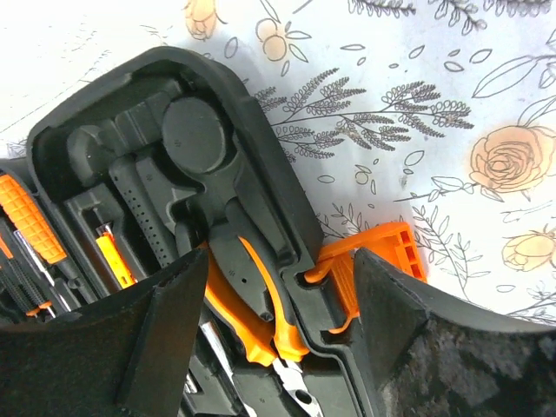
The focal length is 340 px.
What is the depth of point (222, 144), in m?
0.148
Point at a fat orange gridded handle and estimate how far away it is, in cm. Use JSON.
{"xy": [23, 213], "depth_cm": 20.9}
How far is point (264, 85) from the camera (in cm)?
15.2
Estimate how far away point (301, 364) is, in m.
0.184
